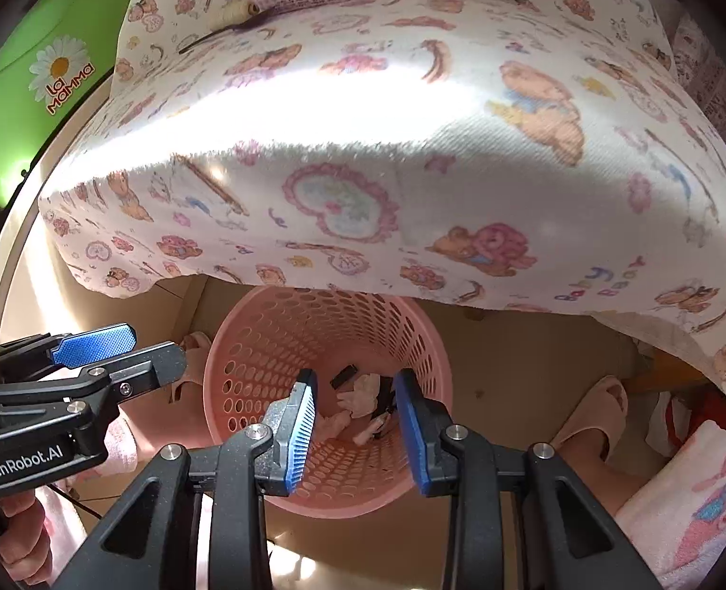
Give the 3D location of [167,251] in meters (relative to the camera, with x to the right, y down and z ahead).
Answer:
(-0.126, -0.029, 0.157)

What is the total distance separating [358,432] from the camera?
41.9 cm

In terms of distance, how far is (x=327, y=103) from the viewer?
0.068m

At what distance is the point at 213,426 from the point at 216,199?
242 millimetres

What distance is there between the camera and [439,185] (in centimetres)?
6.5

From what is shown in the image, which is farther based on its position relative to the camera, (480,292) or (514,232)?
(480,292)

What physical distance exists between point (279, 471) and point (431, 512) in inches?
17.36

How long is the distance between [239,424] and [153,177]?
27.5cm

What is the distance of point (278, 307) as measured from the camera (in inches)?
12.74

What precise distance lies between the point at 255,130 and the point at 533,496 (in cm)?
12.6

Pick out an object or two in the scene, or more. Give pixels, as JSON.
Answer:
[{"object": "green box", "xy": [48, 85]}]

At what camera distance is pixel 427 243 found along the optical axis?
0.084m

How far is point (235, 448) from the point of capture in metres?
0.067

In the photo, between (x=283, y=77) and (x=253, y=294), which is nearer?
(x=283, y=77)

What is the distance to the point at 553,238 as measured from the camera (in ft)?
0.216

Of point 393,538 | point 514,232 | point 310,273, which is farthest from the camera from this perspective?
point 393,538

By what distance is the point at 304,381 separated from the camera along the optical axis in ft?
0.359

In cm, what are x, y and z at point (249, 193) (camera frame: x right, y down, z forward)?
(-3.6, -3.3, 8.5)
